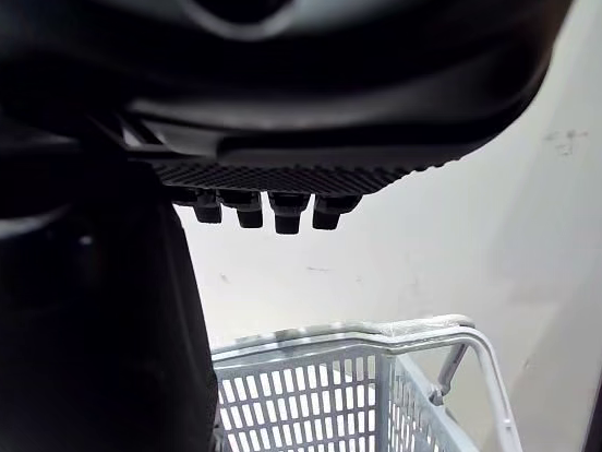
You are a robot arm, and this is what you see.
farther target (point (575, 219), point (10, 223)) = point (575, 219)
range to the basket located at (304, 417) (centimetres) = 40.6
